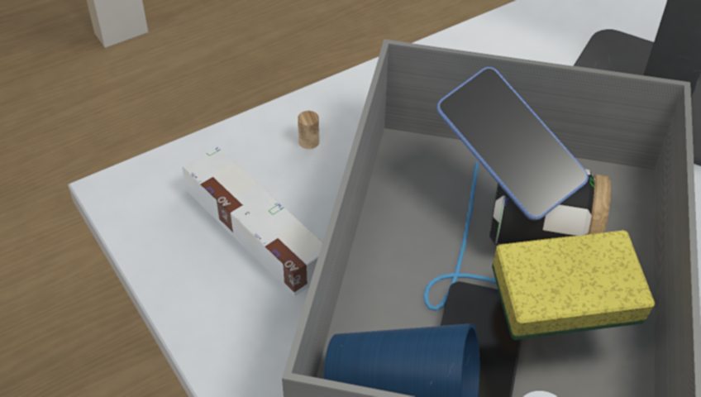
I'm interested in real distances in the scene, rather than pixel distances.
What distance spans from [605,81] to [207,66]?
61.41 inches

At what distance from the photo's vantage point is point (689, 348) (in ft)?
2.35

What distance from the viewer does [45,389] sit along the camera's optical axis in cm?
172.5

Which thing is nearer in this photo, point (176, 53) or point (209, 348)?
point (209, 348)

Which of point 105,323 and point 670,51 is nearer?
point 670,51

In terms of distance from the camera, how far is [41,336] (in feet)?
5.91

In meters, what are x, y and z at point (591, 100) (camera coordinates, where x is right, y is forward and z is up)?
(0.241, 0.937, 0.098)

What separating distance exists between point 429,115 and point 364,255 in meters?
0.18

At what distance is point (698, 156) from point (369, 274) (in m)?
0.38

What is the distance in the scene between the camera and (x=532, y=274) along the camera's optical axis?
76.3 centimetres

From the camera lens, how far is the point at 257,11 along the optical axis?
2.49 meters

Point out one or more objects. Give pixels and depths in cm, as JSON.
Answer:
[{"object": "phone", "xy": [512, 143], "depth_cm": 86.0}, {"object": "sponge", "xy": [571, 284], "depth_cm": 75.8}]

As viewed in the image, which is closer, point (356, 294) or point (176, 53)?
point (356, 294)

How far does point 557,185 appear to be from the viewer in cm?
84.8

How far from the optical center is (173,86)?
2.29 m

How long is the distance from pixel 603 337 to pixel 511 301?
0.472ft

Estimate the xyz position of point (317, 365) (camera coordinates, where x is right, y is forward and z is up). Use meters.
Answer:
(-0.029, 0.808, -0.144)

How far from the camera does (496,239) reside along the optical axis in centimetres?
87.9
